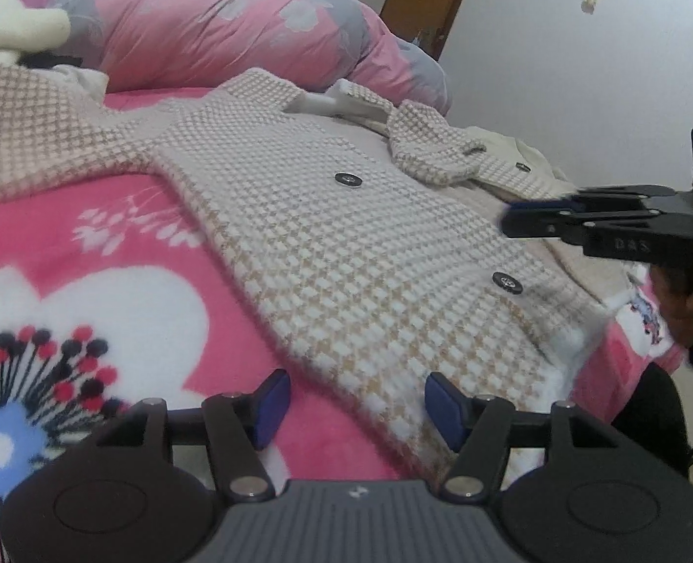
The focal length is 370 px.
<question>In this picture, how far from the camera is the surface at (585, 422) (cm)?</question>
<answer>7.4 cm</answer>
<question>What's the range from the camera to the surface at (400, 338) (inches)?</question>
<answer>7.1 in</answer>
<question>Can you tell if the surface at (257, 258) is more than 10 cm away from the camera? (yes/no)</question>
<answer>Yes</answer>
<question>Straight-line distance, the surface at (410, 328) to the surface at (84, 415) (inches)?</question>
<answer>6.3 in</answer>
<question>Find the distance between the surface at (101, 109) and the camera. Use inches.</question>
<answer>13.0 in</answer>
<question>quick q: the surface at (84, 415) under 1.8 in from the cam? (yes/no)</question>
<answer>No</answer>
